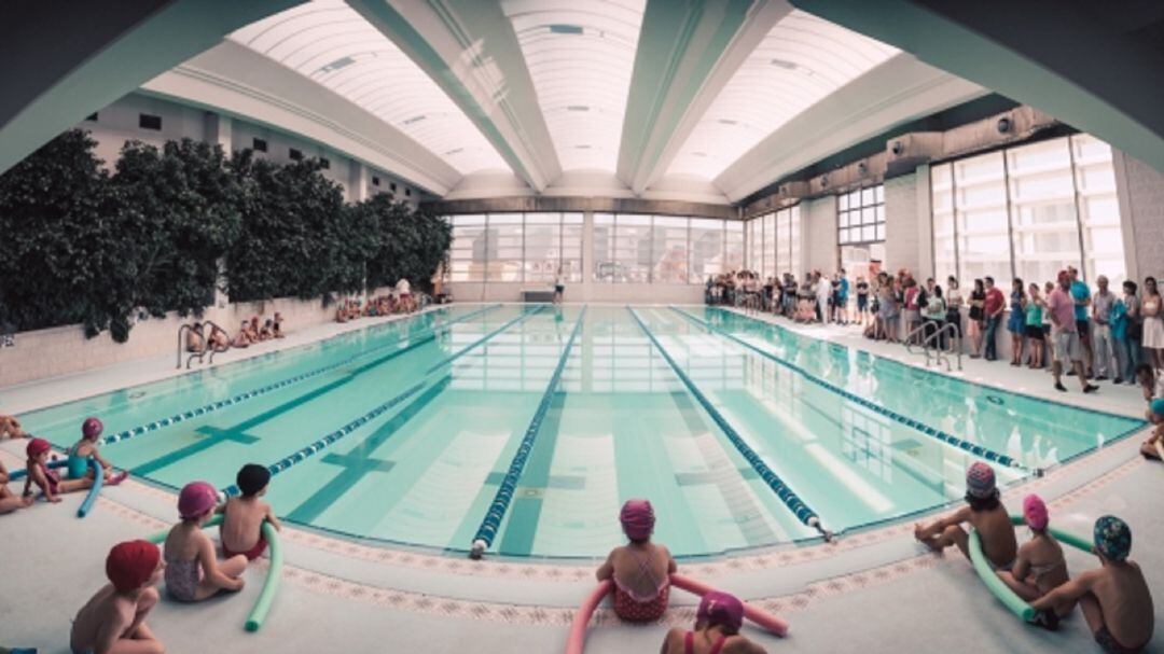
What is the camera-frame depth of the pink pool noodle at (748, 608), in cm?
159.5
